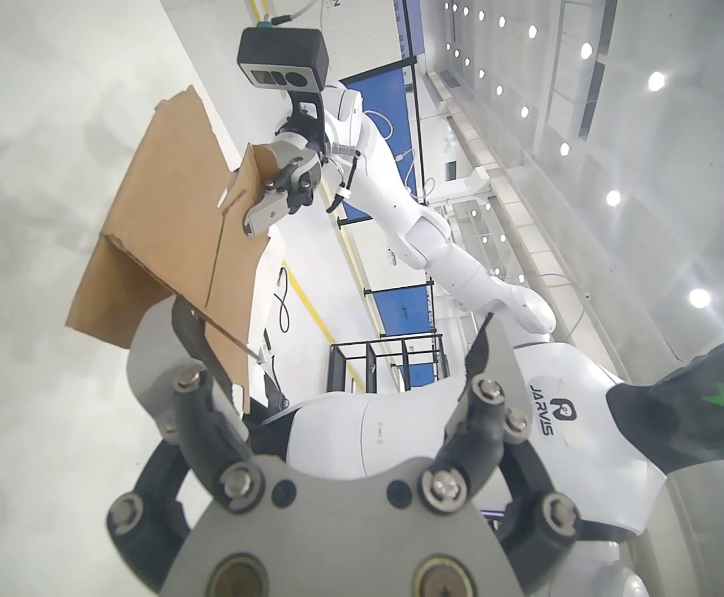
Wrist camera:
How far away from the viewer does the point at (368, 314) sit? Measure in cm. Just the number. 449.1
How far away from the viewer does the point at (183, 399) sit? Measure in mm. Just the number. 72
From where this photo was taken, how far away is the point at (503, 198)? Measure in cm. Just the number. 507.0
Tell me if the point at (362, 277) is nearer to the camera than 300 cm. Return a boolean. false
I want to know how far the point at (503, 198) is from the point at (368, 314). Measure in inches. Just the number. 136.6
